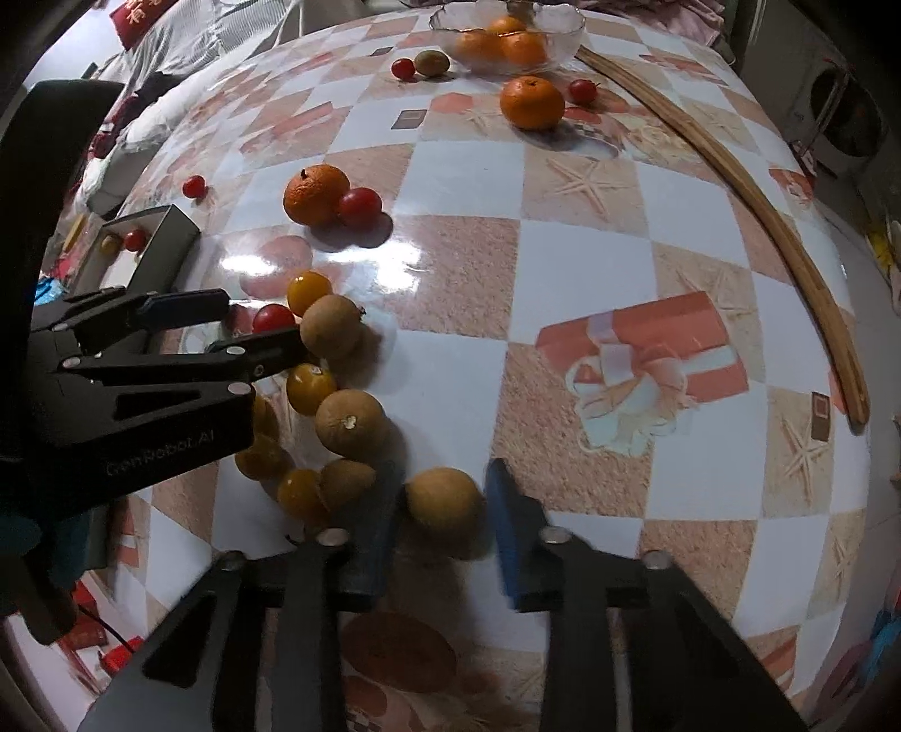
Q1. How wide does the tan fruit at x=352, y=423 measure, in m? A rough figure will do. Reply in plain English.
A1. To fit around the tan fruit at x=352, y=423, the fingers should spread 0.03 metres.

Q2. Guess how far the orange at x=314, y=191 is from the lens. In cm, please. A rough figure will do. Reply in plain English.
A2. The depth of the orange at x=314, y=191 is 14 centimetres.

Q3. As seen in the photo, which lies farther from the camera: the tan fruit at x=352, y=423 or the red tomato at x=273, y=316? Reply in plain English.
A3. Looking at the tan fruit at x=352, y=423 and the red tomato at x=273, y=316, the one further back is the red tomato.

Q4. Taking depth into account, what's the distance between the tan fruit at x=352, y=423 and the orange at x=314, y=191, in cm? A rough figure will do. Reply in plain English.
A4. Between the tan fruit at x=352, y=423 and the orange at x=314, y=191, the distance is 12 centimetres.

